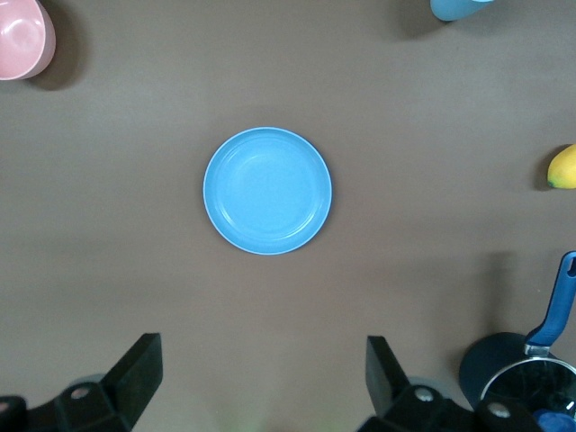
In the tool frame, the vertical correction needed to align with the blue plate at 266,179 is 0.074 m up.
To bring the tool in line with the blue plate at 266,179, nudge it left.
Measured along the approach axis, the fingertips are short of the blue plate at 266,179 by 0.403 m.
